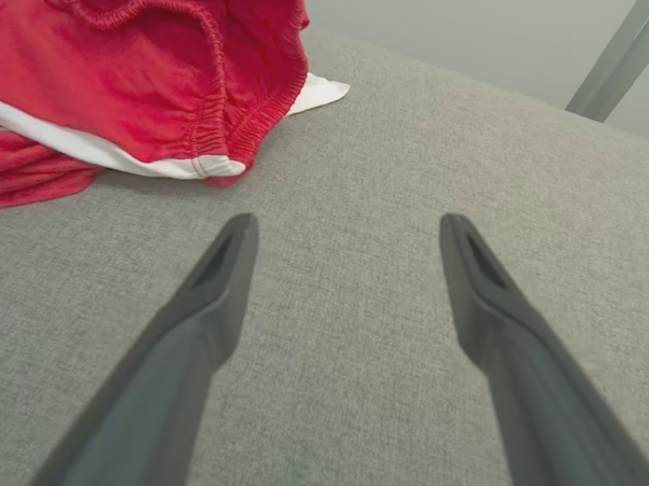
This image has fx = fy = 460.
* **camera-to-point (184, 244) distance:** 22.4 centimeters.
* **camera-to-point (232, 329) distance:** 8.6 centimeters.
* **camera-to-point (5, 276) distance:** 19.7 centimeters.
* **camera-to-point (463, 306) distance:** 8.7 centimeters.
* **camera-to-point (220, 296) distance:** 8.1 centimeters.
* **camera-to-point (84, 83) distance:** 21.9 centimeters.
